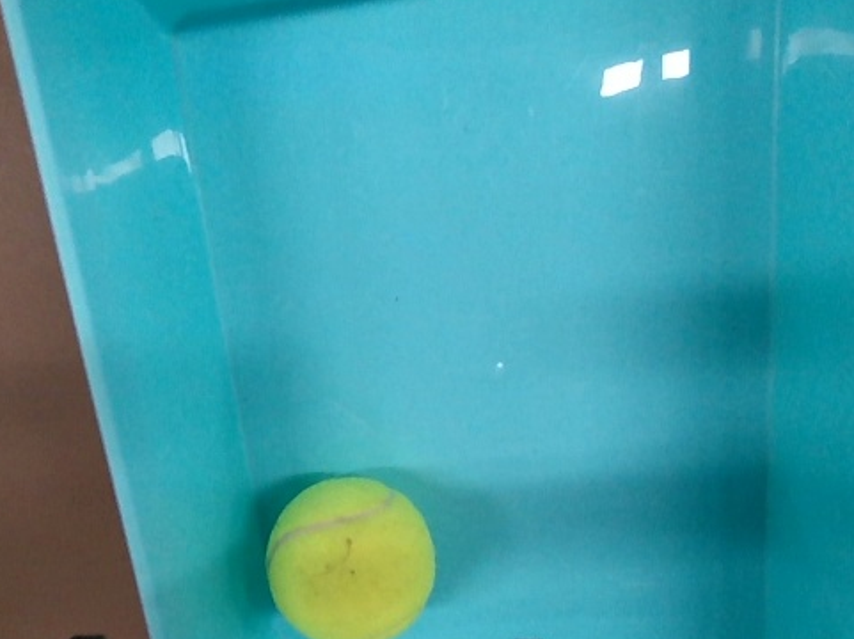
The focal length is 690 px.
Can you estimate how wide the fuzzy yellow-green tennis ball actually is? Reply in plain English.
The estimated width of the fuzzy yellow-green tennis ball is 2.5 inches.
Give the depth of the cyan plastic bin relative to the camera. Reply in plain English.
The cyan plastic bin sits 10.4 inches from the camera.
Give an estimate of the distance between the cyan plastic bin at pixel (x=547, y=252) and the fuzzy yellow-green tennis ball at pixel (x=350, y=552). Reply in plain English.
The distance separating the cyan plastic bin at pixel (x=547, y=252) and the fuzzy yellow-green tennis ball at pixel (x=350, y=552) is roughly 5.4 inches.
